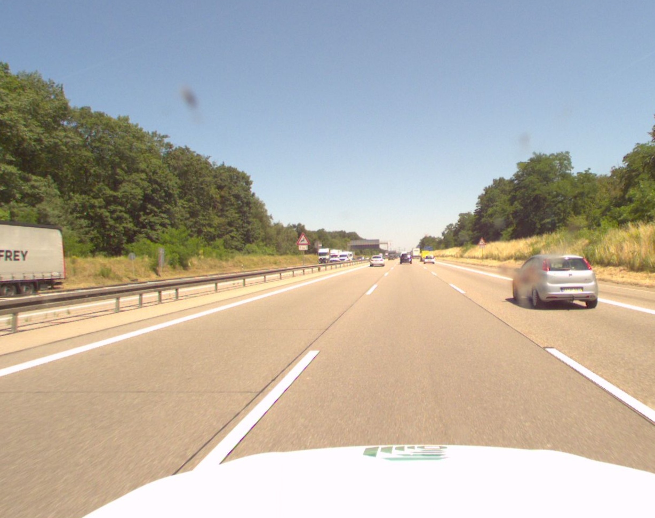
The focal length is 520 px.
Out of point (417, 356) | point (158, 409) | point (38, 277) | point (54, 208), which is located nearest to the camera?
point (158, 409)

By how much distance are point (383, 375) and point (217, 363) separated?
2573mm

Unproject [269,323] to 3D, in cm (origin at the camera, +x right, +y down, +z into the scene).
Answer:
(-121, 142, 1194)

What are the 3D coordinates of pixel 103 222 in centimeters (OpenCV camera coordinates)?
(-3068, -515, 7792)

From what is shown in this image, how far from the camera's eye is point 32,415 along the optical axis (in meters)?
5.41

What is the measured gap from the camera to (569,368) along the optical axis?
633 cm

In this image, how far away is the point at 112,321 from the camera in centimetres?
1341

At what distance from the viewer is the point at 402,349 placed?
8119 mm

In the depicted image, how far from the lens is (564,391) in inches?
211

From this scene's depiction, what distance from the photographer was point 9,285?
23369mm

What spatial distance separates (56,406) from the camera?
578 centimetres

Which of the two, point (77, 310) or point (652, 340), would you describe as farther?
point (77, 310)

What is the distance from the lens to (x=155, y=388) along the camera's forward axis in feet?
20.7

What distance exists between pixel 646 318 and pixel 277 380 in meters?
8.74

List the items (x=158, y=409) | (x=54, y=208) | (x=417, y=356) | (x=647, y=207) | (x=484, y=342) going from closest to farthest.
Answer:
(x=158, y=409), (x=417, y=356), (x=484, y=342), (x=647, y=207), (x=54, y=208)

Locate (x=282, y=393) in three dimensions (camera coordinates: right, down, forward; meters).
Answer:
(-0.45, 1.49, 5.97)

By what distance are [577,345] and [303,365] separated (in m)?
4.38

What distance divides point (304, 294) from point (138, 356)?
476 inches

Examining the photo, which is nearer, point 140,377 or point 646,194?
point 140,377

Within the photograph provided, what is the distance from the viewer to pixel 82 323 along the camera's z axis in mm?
13273

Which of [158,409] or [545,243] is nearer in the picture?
[158,409]

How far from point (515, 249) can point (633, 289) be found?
41.2 meters

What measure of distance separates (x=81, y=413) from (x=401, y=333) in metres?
5.81
